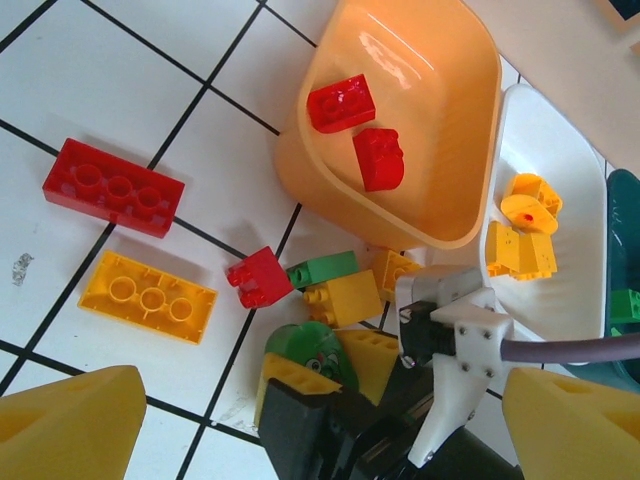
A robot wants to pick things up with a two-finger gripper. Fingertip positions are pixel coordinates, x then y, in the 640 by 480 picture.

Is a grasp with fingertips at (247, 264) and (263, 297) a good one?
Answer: No

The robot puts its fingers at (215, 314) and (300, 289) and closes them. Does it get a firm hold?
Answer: No

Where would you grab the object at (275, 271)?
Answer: [[239, 334], [266, 232]]

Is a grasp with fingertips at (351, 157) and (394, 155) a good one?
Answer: Yes

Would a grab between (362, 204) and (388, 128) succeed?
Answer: Yes

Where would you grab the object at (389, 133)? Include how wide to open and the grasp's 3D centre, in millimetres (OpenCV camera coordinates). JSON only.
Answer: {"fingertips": [[337, 161], [410, 166]], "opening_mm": 78, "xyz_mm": [49, -66, 333]}

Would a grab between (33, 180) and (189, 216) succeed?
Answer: Yes

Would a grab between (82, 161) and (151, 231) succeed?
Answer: No

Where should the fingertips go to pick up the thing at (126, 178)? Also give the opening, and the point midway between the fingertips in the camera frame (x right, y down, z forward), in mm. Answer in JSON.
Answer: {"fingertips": [[99, 239], [134, 157]], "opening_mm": 54, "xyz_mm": [-117, -26, 229]}

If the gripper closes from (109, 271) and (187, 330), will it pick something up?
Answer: No

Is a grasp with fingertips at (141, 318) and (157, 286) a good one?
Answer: No

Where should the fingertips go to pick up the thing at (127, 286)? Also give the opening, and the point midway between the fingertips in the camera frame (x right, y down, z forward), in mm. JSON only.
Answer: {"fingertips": [[129, 349], [168, 258]], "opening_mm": 55, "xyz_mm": [-96, 34, 224]}

